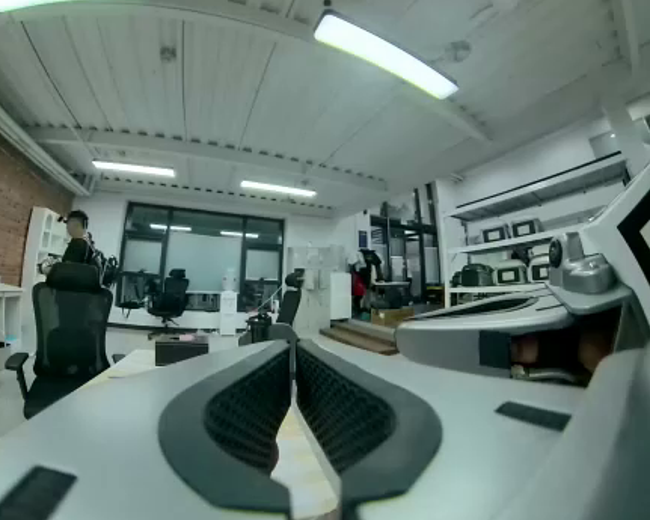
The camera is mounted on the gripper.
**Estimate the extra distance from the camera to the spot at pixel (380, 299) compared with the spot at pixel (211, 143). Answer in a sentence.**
The offset in depth of the spot at pixel (380, 299) relative to the spot at pixel (211, 143) is 2.62 meters.

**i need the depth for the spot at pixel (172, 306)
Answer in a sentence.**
Seen from the camera, the spot at pixel (172, 306) lies at a depth of 3.44 meters.

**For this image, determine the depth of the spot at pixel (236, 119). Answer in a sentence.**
In this image, the depth of the spot at pixel (236, 119) is roughly 2.20 meters.

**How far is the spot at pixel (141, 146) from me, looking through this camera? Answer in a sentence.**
Measured from the camera, the spot at pixel (141, 146) is 2.14 meters away.

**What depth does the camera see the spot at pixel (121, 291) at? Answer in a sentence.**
Seen from the camera, the spot at pixel (121, 291) lies at a depth of 3.49 meters.

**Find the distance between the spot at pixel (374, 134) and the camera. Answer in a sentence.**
The spot at pixel (374, 134) appears at a camera distance of 2.66 meters.

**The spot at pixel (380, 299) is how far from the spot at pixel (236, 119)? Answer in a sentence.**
Between the spot at pixel (236, 119) and the spot at pixel (380, 299), the distance is 4.57 meters.

